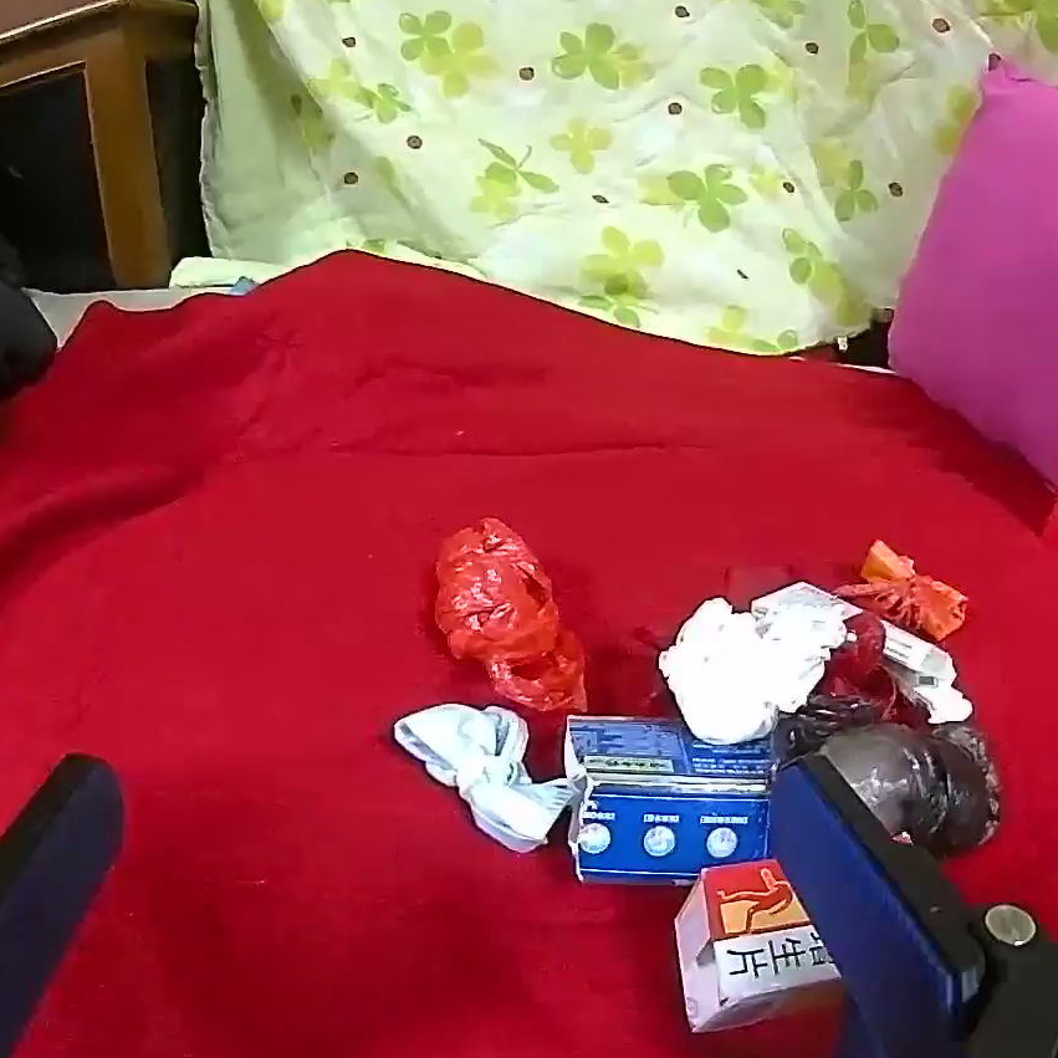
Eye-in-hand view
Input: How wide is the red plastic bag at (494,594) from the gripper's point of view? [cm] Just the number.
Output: 5.5
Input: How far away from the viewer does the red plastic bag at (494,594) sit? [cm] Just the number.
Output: 37.4
